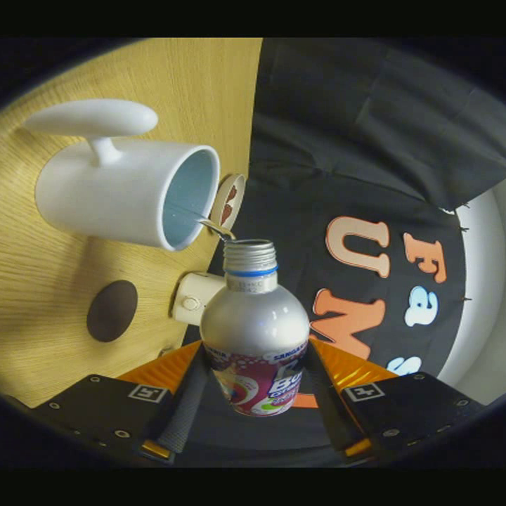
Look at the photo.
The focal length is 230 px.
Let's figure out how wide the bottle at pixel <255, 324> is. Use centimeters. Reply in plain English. Approximately 5.9 cm.
